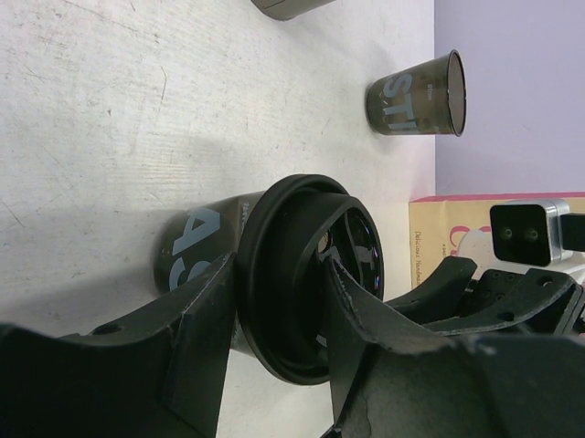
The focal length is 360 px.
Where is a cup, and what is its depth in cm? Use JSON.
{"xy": [419, 99], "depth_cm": 37.0}
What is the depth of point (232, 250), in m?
0.160
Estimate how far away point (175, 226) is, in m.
0.199
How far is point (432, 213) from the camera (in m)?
0.517
